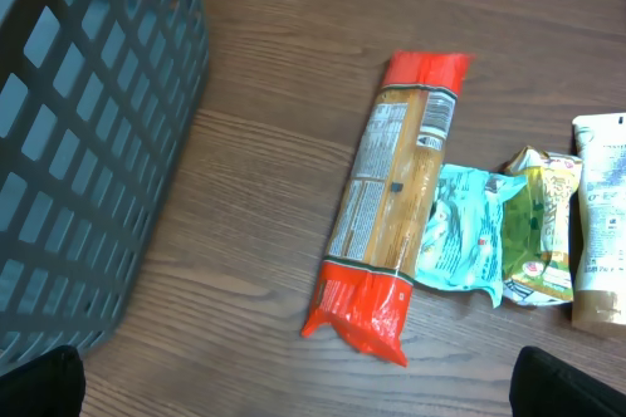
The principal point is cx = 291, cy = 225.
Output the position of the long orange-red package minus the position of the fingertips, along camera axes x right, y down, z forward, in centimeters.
(5.8, 1.9, 23.1)
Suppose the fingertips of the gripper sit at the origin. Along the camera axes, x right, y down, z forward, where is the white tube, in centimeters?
(30.7, -11.4, 27.7)
